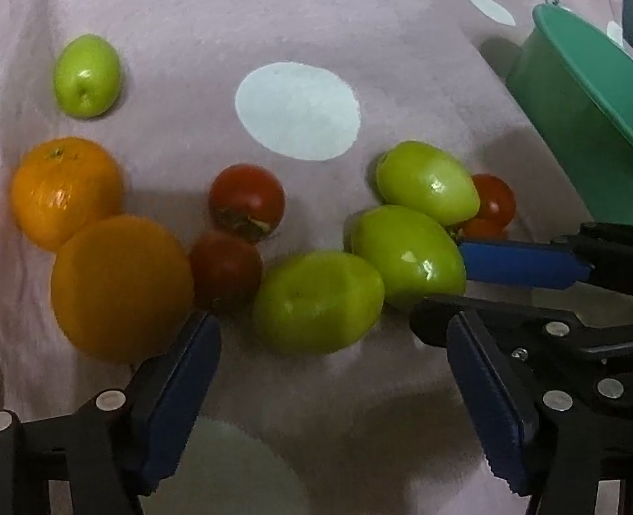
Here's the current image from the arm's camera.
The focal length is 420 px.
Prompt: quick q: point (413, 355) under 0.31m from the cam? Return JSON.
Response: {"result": true}

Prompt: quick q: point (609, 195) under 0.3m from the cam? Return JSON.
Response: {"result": true}

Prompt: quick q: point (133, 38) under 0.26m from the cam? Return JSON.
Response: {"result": true}

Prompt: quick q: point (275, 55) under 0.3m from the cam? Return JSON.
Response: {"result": true}

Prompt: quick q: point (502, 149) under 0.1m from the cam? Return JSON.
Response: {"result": false}

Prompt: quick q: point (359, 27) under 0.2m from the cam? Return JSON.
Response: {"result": false}

